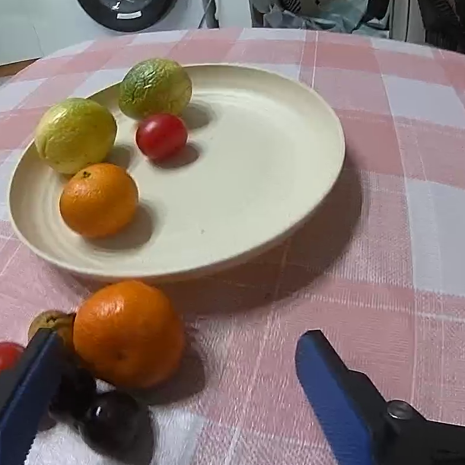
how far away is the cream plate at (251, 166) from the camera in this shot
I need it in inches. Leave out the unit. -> 8.5
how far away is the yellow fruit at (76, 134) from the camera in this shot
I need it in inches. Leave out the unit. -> 8.5
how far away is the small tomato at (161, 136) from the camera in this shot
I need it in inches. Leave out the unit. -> 8.7
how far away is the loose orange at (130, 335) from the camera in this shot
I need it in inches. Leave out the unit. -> 4.9
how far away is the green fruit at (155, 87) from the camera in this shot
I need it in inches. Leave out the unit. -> 9.2
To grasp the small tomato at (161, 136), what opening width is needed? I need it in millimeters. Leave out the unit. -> 33
